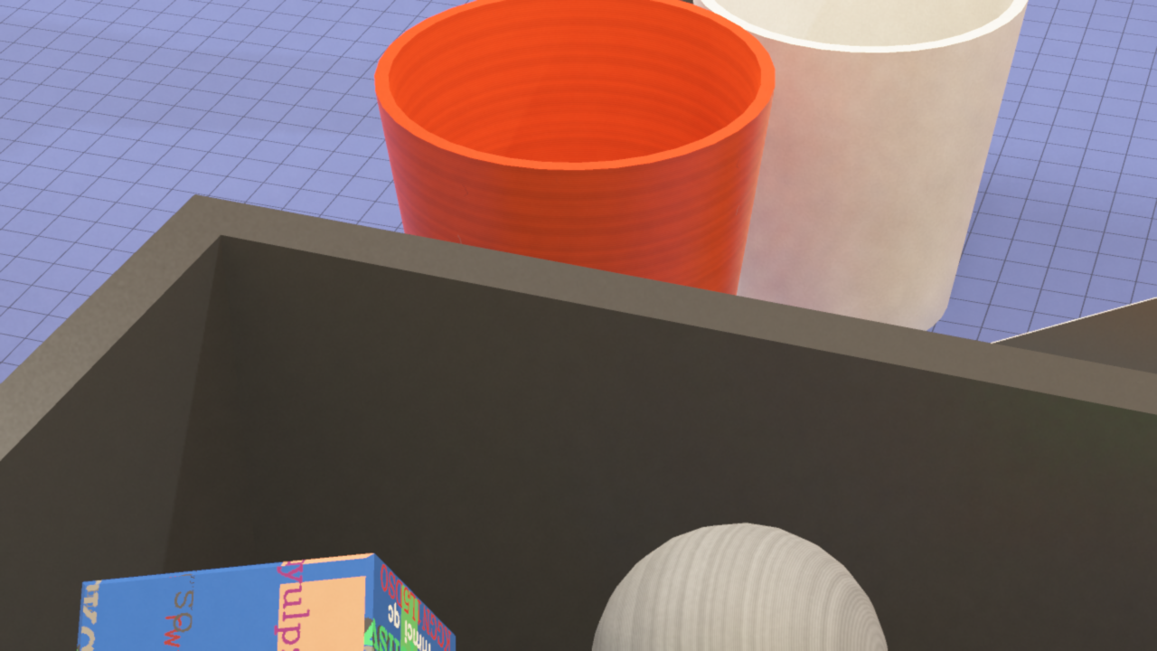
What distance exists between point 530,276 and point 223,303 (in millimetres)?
57

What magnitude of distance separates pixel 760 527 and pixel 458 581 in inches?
4.08

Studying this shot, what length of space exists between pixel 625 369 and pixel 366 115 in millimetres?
325

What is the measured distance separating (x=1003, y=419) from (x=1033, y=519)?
1.9 centimetres

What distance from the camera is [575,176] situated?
448mm

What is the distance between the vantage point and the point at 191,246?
389mm

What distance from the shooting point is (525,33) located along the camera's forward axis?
1.699 ft

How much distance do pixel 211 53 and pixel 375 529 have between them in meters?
0.339

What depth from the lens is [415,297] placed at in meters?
0.384

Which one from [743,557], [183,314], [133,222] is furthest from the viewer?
[133,222]

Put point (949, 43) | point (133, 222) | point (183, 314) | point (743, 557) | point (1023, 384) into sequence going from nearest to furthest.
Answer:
point (743, 557) → point (1023, 384) → point (183, 314) → point (949, 43) → point (133, 222)

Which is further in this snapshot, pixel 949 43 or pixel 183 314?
pixel 949 43

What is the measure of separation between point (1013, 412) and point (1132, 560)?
3.2 cm

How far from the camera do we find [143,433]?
0.378 meters

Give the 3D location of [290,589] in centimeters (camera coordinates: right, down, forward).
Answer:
(-3.5, 3.2, 27.7)

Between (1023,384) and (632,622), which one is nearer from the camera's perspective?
(632,622)

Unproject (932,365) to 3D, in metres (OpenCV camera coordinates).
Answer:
(0.056, 0.006, 0.356)

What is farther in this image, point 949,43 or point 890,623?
point 949,43

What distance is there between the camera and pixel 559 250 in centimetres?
46.0

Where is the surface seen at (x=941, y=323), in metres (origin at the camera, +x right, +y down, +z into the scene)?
(0.094, -0.001, 0.586)

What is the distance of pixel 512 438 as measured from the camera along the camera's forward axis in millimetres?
393

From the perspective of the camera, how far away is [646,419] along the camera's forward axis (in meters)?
0.380

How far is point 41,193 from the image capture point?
0.647 metres
